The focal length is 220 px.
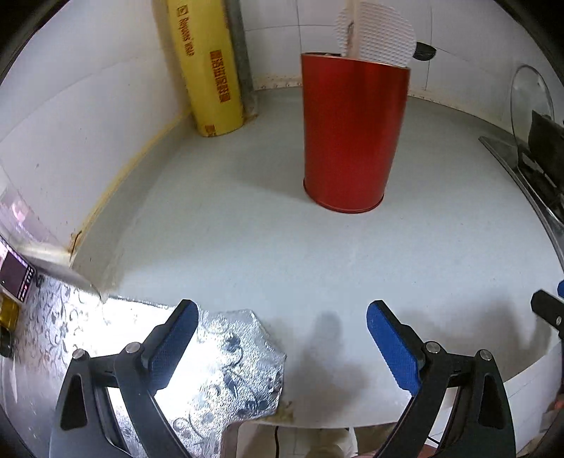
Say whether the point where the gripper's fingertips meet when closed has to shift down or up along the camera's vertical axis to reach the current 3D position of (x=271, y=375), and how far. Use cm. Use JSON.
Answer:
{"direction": "down", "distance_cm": 5.0}

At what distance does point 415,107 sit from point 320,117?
1.442 ft

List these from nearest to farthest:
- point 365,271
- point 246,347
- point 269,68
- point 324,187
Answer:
1. point 246,347
2. point 365,271
3. point 324,187
4. point 269,68

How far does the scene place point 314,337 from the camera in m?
0.133

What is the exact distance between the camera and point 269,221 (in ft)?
0.643

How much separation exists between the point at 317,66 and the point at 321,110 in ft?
0.115

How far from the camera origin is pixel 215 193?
0.748 ft

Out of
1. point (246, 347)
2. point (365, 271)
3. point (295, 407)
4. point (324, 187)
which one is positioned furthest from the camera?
point (324, 187)

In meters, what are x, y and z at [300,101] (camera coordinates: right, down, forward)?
(0.041, -0.310, 0.398)

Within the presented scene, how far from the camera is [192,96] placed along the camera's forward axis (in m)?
0.262

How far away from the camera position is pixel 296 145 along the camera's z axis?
0.903ft

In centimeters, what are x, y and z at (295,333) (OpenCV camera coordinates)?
(0.9, 6.2, 13.6)

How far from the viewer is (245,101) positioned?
32.6cm

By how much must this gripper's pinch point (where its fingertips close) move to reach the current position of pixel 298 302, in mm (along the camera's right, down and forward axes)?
(12, 8, 19)

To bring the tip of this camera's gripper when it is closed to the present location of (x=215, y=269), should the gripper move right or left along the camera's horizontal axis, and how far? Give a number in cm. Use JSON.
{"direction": "left", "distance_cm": 5.4}

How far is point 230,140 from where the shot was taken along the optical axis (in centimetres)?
30.5

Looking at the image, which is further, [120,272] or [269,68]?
[269,68]

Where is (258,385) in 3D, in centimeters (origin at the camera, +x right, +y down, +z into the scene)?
(-1.5, 9.1, 11.4)

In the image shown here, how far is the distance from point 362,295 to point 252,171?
7.29 inches

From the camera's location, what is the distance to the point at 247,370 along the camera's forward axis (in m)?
0.120

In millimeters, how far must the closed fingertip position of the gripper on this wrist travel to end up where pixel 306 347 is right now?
38

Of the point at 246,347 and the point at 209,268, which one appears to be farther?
the point at 209,268

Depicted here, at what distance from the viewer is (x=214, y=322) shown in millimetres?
142

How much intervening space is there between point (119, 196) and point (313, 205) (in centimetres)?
21.0

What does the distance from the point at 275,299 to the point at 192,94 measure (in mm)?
325

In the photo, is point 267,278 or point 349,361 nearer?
point 349,361

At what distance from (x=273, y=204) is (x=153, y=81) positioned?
258 mm
